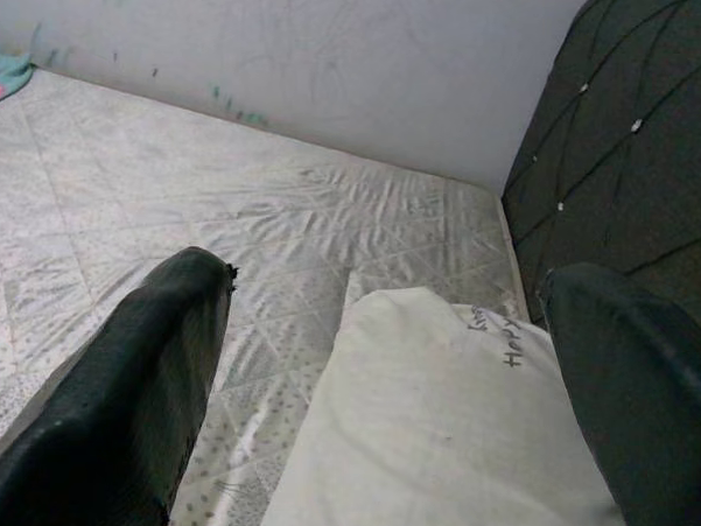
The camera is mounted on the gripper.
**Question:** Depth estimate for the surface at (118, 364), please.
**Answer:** 6.0 cm.

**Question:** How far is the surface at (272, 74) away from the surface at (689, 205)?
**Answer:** 104.5 cm.

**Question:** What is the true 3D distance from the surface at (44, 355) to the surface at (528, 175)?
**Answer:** 96.0 cm.

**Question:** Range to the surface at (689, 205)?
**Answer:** 49.8 cm.

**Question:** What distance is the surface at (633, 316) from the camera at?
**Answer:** 7.4 cm.

